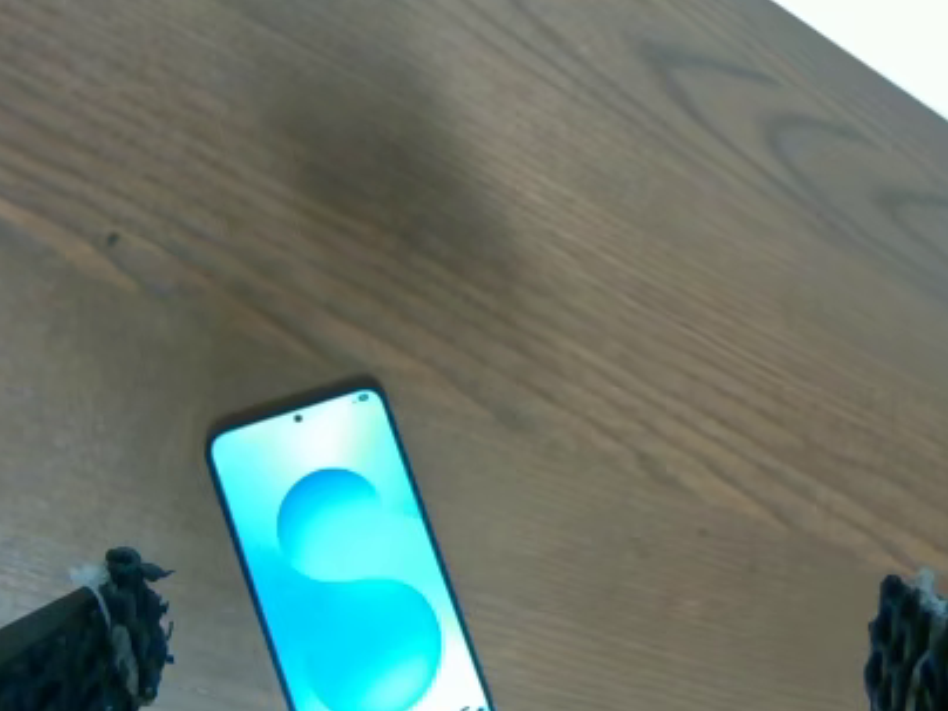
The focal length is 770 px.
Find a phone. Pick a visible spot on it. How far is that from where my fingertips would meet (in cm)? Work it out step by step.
Where the fingertips would meet: at (515, 629), depth ≈ 9.5 cm
Phone: at (336, 547), depth ≈ 30.3 cm
Ahead = object depth − fingertip depth = 30.3 − 9.5 = 20.8 cm
Right of the fingertips ≈ -7.3 cm
Down from the fingertips ≈ 4.1 cm
Total distance = √(ahead² + right² + down²) = √(20.8² + (-7.3)² + 4.1²) = 22.4 cm
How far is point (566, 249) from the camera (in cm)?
39.6
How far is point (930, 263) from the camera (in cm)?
52.9
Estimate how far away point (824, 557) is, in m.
0.427
